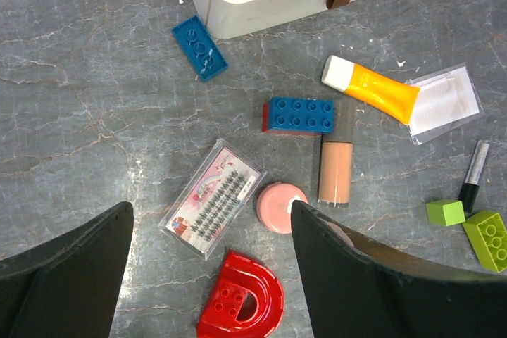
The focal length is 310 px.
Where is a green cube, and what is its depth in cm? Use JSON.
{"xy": [445, 209], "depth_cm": 34.1}
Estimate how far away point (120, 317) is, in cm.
32.4
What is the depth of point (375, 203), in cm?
35.7
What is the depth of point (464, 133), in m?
0.370
